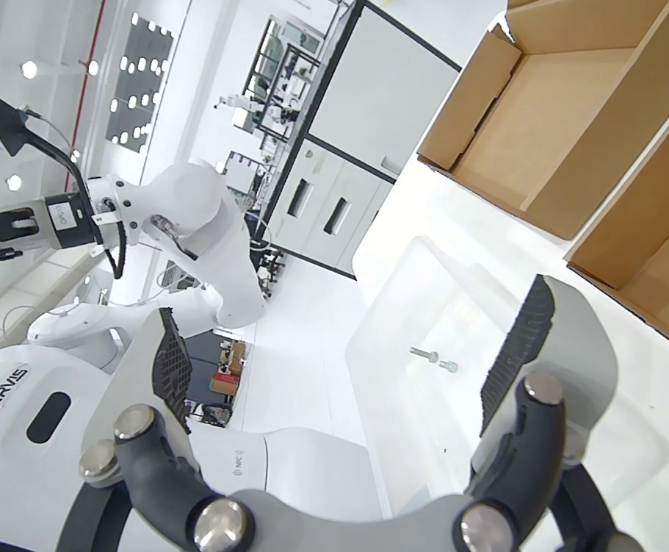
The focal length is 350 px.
* **depth of the point at (x=175, y=104):** 5.6 m
* **depth of the point at (x=446, y=436):** 0.4 m
* **depth of the point at (x=417, y=23):** 3.3 m
* **depth of the point at (x=510, y=54):** 0.5 m
* **depth of the point at (x=250, y=346):** 5.1 m
* **depth of the point at (x=437, y=8):** 3.0 m
